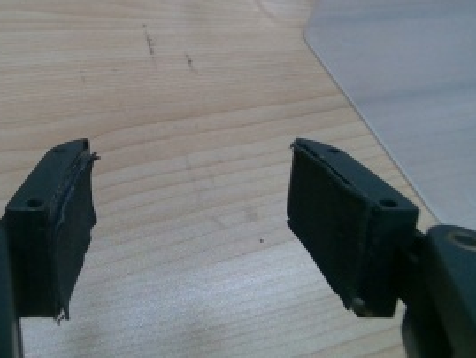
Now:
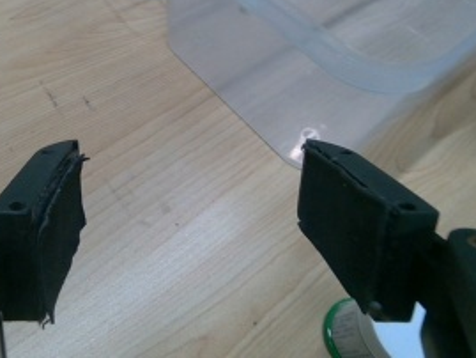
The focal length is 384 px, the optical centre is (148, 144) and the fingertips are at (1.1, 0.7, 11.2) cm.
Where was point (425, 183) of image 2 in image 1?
out of view
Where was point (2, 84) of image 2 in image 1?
[101, 13]
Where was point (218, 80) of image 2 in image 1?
[358, 92]
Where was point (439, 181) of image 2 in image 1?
out of view
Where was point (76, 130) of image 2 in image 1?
[167, 85]
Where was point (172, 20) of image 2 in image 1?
[317, 14]
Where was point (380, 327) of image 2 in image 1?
out of view
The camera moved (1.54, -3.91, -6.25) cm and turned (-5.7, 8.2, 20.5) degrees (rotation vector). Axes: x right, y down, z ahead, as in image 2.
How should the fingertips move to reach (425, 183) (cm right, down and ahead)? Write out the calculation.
Same point in image 1: out of view, so can't triangulate
Depth by eye ~ 24.7 cm
Right of the camera ~ 18.0 cm
Down from the camera ~ 2.5 cm
Offset = (right, down, depth) - fingertips = (18.0, 2.5, 24.7) - (1.1, 0.7, 11.2) = (16.9, 1.8, 13.5) cm
Between the fingers? no
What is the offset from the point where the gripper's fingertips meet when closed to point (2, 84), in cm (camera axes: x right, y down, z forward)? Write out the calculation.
Same point in image 1: (101, 13)
Lens distortion: small
With the camera's turn undone = (101, 13) rotated by (5.7, -8.2, -20.5) degrees = (-12, 1)
Parallax in y = 1 - 84 = -83 px
Pixels from centre = 1 - 144 = -143 px
Depth = (focal length * move down - pixels from centre * move ahead) / parallax = (384 * (-3.91) - (-143) * (-6.25)) / (-83) = (-1501.44 - 893.75) / (-83) = -2395.19 / (-83) = 28.9 cm
Right of the camera = (x - centre x) * depth / focal length = (2 - 148) * 28.9 / 384 = -11.0 cm
Down from the camera = (y - centre y) * depth / focal length = (84 - 144) * 28.9 / 384 = -4.5 cm
Offset = (right, down, depth) - fingertips = (-11.0, -4.5, 28.9) - (1.1, 0.7, 11.2) = (-12.1, -5.2, 17.7) cm
Between the fingers? no
